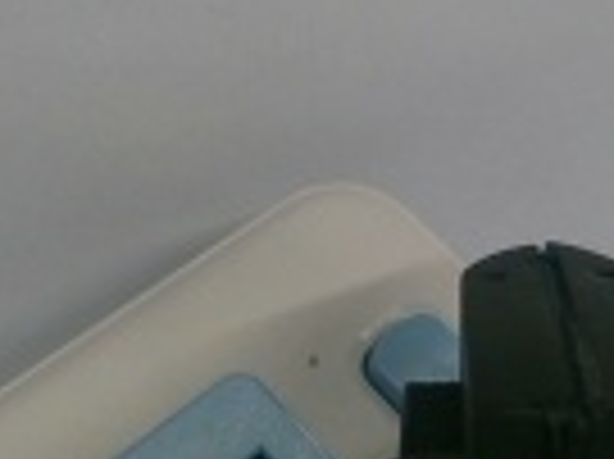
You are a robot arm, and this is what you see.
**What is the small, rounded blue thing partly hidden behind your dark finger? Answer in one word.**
Button

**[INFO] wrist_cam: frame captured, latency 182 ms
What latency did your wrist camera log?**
182 ms

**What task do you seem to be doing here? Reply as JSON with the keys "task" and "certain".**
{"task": "reaching toward or handling a cream-coloured device with blue buttons", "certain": false}

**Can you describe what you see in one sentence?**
A dark gripper finger is at the lower right, over the rounded corner of a cream-coloured device with blue buttons, against a plain grey surface.

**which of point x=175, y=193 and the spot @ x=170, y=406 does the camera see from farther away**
point x=175, y=193

